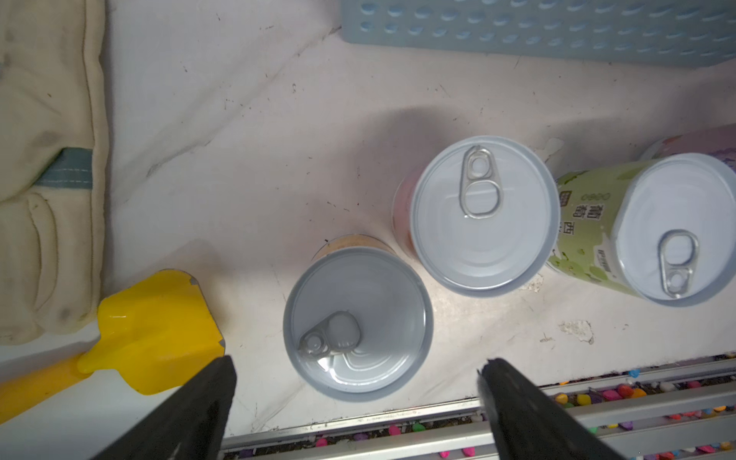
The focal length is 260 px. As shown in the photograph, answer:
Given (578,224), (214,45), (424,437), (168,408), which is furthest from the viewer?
(424,437)

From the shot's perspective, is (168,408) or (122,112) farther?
(122,112)

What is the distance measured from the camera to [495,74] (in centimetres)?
18.3

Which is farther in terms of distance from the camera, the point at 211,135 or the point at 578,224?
the point at 211,135

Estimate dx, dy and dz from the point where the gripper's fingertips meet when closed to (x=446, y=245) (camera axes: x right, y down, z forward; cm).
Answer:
(4.2, -4.2, 3.4)

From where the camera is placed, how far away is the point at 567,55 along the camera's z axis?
17.9 cm

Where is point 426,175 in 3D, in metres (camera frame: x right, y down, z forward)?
(0.032, -0.024, 0.127)

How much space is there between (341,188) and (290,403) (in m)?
0.156

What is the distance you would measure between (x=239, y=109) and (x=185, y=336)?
14.8cm

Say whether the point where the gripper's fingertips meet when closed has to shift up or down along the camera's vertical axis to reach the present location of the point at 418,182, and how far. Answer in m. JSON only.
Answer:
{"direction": "up", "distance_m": 0.071}

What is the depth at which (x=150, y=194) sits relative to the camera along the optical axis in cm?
17.8

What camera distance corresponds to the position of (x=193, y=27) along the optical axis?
17.1 centimetres

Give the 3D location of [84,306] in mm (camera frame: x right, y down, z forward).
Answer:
(-177, 48, 165)

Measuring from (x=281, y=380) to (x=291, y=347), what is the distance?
0.085 m

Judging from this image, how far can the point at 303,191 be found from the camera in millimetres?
183

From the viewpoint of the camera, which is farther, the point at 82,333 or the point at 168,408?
the point at 82,333

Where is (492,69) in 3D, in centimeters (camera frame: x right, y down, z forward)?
(9.3, -10.4, 18.3)

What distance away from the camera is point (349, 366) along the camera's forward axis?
0.434 feet

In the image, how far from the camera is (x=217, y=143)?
0.582ft

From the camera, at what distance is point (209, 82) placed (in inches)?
6.86

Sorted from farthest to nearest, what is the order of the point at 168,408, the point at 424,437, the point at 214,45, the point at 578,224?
the point at 424,437
the point at 214,45
the point at 578,224
the point at 168,408

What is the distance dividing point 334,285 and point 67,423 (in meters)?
0.236

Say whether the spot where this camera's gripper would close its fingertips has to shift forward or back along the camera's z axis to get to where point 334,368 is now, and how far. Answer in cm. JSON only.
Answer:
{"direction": "forward", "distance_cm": 3.7}

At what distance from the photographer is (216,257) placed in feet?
0.602

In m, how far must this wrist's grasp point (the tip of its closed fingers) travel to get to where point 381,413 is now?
0.142

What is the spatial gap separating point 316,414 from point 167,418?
0.529ft

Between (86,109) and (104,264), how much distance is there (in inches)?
3.78
